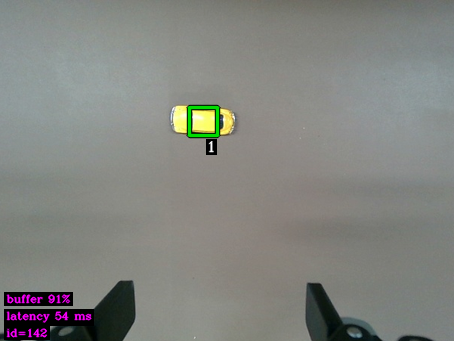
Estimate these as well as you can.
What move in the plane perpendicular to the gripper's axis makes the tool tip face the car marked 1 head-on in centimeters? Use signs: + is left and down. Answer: +5.2, -12.4
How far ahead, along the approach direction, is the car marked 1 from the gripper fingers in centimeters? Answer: 35.3
